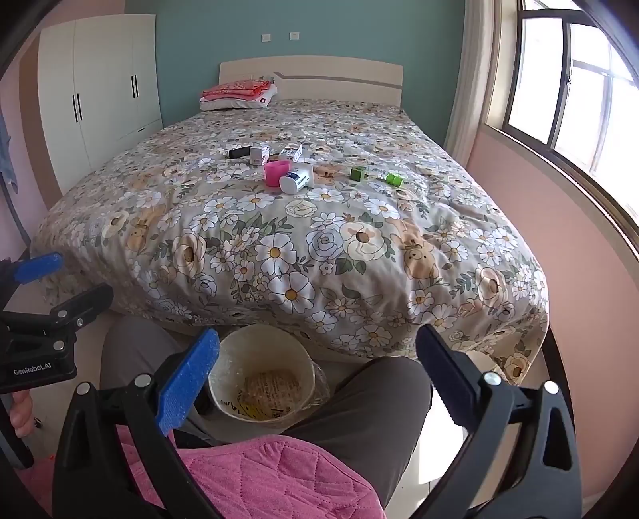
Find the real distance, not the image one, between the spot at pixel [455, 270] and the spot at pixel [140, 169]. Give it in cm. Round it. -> Roughly 107 cm.
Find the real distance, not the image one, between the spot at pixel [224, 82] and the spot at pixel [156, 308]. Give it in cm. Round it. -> Roughly 240 cm.
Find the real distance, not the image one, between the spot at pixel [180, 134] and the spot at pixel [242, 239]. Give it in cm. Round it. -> Roughly 126 cm.
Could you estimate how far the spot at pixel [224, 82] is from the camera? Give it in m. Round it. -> Roughly 1.85 m.
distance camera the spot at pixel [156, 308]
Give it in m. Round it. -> Roughly 0.50 m.
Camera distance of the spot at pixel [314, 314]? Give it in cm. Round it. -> Roughly 43 cm.
